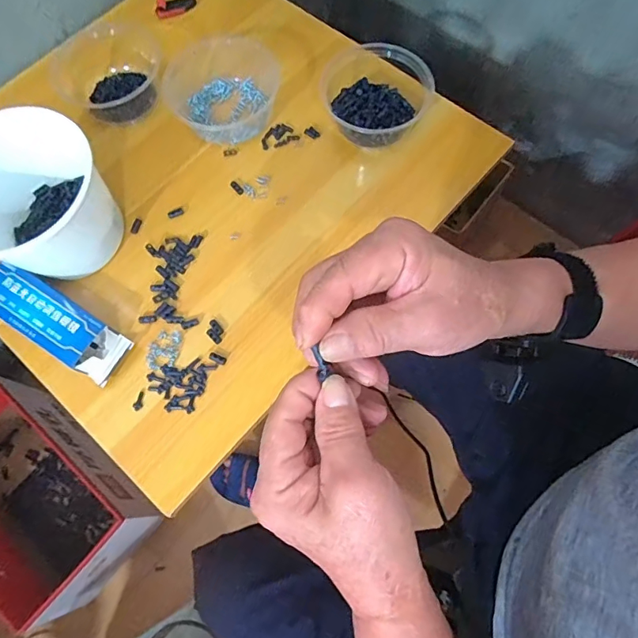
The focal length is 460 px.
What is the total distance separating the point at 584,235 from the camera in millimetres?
1041

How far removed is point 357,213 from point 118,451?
0.38 m

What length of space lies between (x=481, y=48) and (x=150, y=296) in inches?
29.86

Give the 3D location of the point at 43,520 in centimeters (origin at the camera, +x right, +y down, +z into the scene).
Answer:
(-53.9, 39.6, 92.5)

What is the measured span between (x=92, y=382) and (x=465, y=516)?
16.26 inches

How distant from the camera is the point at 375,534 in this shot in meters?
0.22

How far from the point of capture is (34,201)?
56.6 centimetres

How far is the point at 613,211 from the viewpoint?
3.121ft

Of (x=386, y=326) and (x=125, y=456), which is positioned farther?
(x=125, y=456)

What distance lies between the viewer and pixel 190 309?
53.0 centimetres

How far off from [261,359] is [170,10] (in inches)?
21.03

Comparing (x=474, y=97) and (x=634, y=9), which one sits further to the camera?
(x=474, y=97)

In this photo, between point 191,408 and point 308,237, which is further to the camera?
point 308,237

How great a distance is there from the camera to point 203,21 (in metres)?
0.66

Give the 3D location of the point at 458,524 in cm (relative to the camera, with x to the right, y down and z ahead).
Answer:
(14.2, 20.8, 46.1)

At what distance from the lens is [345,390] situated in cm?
24.4

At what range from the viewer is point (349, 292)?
0.23m

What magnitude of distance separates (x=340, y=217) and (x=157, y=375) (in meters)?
0.28

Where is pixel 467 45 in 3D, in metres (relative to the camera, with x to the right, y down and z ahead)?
(0.280, -0.513, 0.870)

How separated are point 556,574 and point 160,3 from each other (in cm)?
81.8

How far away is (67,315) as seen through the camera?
0.50 meters

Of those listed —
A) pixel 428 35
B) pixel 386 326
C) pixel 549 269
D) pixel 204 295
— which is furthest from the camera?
pixel 428 35

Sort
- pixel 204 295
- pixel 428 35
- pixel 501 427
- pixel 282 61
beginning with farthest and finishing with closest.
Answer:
1. pixel 428 35
2. pixel 282 61
3. pixel 204 295
4. pixel 501 427
